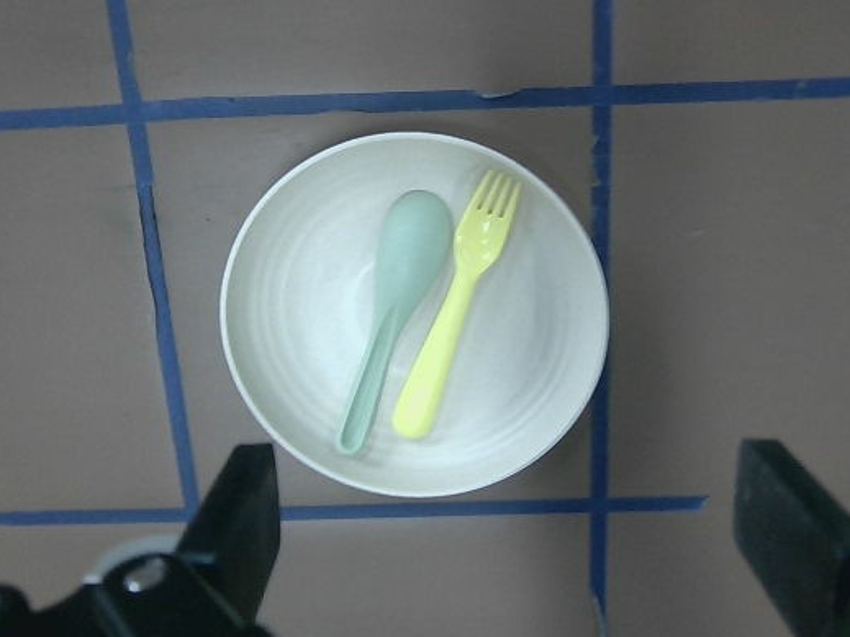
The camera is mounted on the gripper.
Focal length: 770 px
### Which side edge, right or left, would the plate at 297,298 leave the frame through if it took the shortest horizontal path out?
Left.

### Does the plate at 297,298 come after or before the image centre in a left-to-right scan?
Before.

